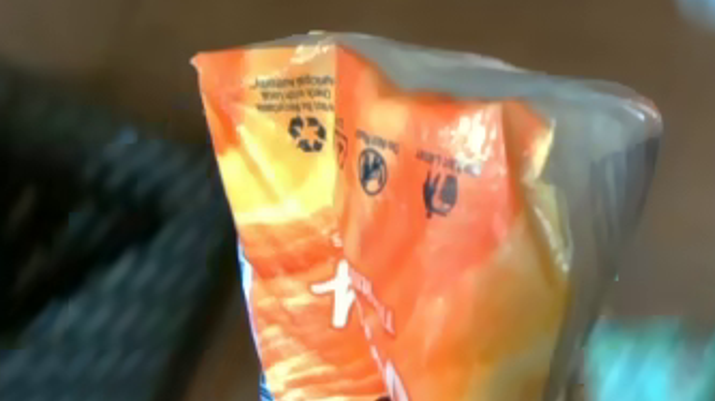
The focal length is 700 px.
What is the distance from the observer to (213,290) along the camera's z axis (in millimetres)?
630

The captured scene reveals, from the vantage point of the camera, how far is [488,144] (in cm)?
6.6

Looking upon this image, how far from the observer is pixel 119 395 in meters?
0.59

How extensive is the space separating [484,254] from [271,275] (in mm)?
42

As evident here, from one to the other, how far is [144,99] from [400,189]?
763 millimetres

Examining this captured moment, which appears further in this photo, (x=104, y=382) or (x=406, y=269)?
(x=104, y=382)

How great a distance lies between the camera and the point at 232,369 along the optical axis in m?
0.61

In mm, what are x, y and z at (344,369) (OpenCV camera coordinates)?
(-1, 24, 102)

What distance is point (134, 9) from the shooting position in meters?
0.86

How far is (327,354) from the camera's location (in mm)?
102

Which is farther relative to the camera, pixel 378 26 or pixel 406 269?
pixel 378 26

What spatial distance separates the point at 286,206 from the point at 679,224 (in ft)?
1.18

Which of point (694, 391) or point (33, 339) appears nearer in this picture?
point (694, 391)

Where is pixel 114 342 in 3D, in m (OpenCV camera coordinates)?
(-0.178, 0.106, 0.561)

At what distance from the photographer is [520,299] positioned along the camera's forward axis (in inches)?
2.74

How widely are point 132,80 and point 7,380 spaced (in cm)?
40.4

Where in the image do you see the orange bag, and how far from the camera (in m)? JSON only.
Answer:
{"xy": [419, 294], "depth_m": 0.074}

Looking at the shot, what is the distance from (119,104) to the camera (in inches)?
32.52
